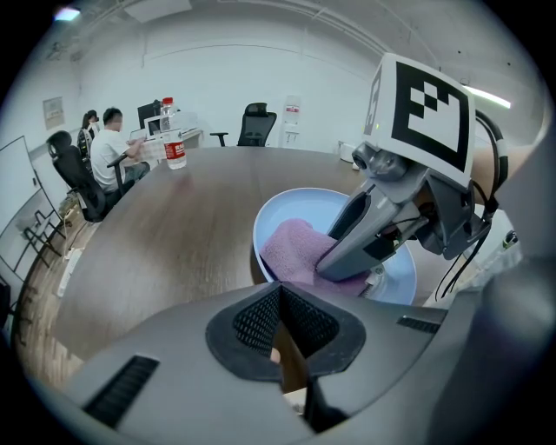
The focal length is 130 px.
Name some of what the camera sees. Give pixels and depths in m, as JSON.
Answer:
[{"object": "cloth", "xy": [291, 248], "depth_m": 0.134}]

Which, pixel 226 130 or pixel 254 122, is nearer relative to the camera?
pixel 254 122

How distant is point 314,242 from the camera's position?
13.5 centimetres

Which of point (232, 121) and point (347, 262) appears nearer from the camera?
point (347, 262)

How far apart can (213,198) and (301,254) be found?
0.224 m

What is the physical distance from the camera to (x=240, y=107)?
74.61 inches

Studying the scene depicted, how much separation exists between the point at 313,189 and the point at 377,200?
18.5cm

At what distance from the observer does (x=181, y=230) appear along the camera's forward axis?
187 mm

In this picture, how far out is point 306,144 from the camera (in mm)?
2451

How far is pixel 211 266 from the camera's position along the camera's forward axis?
15.3cm

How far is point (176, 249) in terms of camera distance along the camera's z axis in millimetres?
160

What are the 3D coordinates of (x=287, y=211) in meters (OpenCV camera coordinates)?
(0.013, -0.016, 0.234)

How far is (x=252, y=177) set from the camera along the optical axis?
353 mm

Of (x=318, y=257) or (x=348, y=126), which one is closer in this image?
(x=318, y=257)

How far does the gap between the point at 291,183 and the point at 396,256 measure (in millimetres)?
292

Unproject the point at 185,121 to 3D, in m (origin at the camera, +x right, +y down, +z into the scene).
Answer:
(-1.313, -1.371, 1.322)

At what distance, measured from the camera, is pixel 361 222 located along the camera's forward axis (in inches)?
3.65

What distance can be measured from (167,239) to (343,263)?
242 mm
